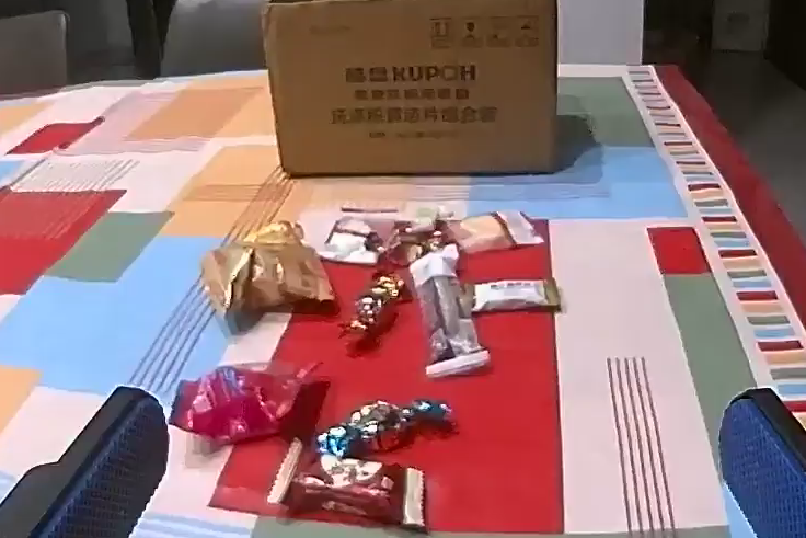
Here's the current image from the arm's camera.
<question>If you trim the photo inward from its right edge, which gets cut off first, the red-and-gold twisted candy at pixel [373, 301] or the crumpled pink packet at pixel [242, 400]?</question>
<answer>the red-and-gold twisted candy</answer>
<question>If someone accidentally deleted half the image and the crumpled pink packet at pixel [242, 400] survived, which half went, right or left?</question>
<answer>right</answer>
